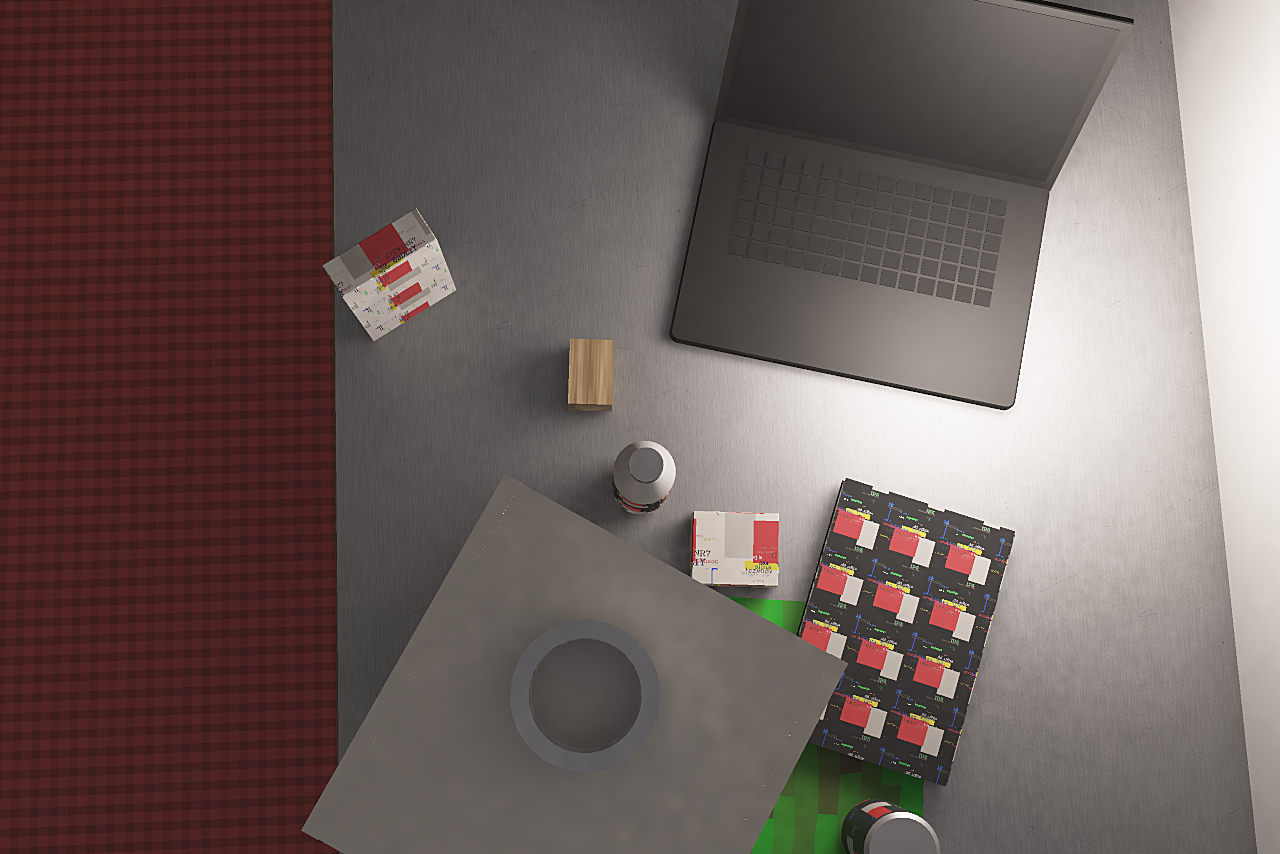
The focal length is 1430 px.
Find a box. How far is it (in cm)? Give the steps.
Pixel: (734, 549)
Edges: (690, 548), (778, 550)
Span in the image = √((778 − 690)² + (550 − 548)²) = 88 px
Physical span ≈ 8.3 cm
Distance from the camera = focal length × physical span / span in the image = 1430 × 8.3 / 88 = 134.9 cm
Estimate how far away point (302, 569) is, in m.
2.089
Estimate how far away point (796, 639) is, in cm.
101.9
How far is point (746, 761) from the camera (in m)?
1.004
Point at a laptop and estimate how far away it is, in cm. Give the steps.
Pixel: (888, 185)
Edges: (709, 140), (1046, 210)
Span in the image = √((1046 − 709)² + (210 − 140)²) = 344 px
Physical span ≈ 34.4 cm
Distance from the camera = focal length × physical span / span in the image = 1430 × 34.4 / 344 = 143.0 cm
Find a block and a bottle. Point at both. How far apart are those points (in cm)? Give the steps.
Block: pixel (590, 375), depth ≈ 136.4 cm
Bottle: pixel (643, 477), depth ≈ 123.0 cm
Difference in the image plane ≈ 10.5 cm
Depth difference = 136.4 − 123.0 = 13.4 cm
Total distance = √(difference in the image plane² + depth difference²) = √(10.5² + 13.4²) = 17.0 cm
